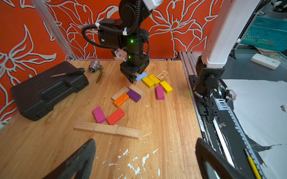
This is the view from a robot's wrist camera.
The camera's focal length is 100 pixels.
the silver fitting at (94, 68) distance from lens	54 centimetres
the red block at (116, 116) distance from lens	37 centimetres
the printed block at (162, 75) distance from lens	49 centimetres
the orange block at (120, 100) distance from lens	41 centimetres
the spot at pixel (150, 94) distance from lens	44 centimetres
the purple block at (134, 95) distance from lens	42 centimetres
